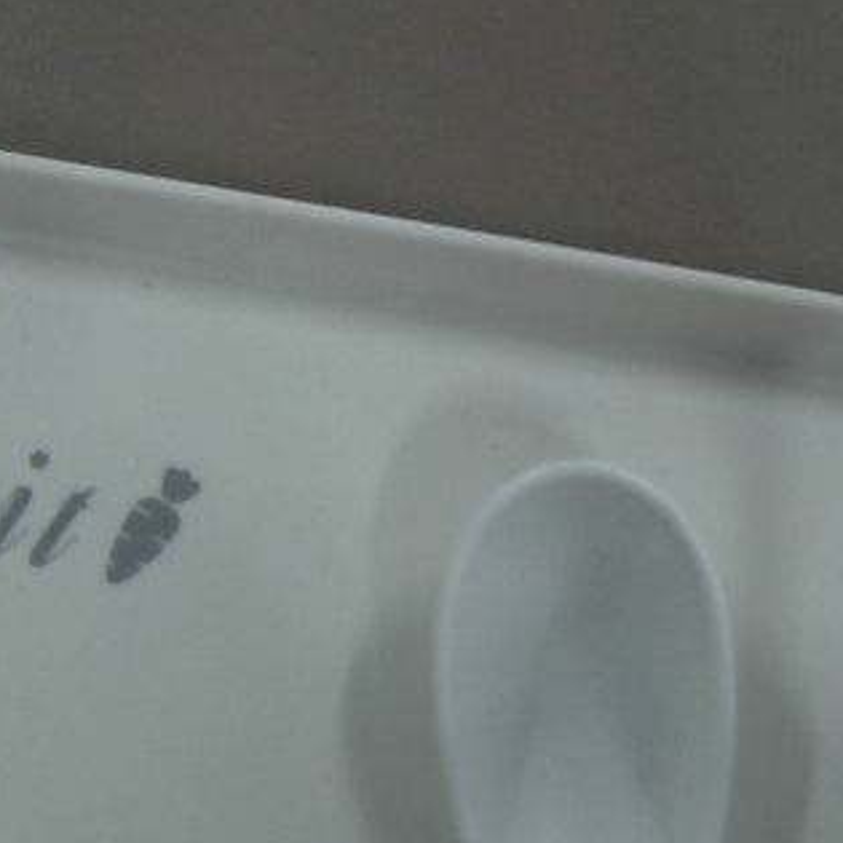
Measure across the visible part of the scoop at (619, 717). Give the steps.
Actual size ≈ 3.7 cm
Opposite edges: (440, 717), (731, 717)
Size in pixels = 731 - 440 = 291 px
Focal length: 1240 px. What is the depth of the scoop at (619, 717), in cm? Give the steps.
Depth = focal length · actual size / size in pixels = 1240 · 3.7 / 291 = 15.8 cm
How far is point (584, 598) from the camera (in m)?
0.160
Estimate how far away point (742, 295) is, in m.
0.173
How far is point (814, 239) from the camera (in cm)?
18.6
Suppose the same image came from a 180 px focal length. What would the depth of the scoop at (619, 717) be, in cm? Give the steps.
Depth = focal length · actual size / size in pixels = 180 · 3.7 / 291 = 2.3 cm
